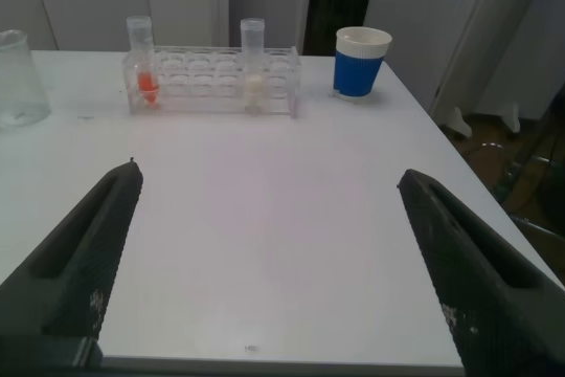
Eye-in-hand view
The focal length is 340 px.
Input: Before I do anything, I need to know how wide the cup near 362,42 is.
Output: 6.4cm
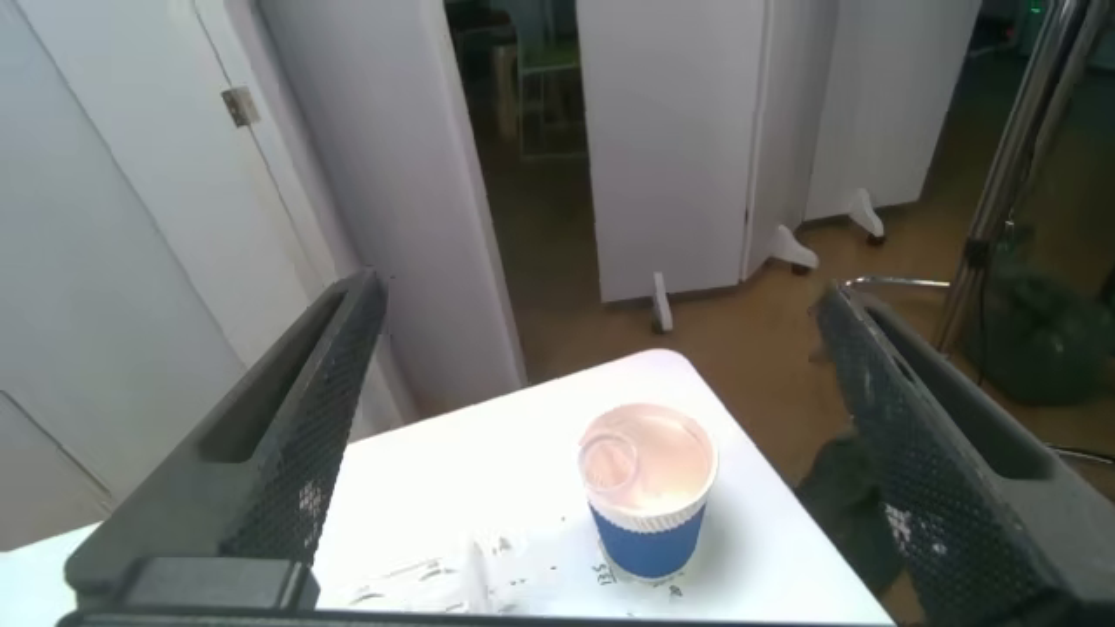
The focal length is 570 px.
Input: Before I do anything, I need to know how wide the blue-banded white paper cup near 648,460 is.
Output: 6.3cm
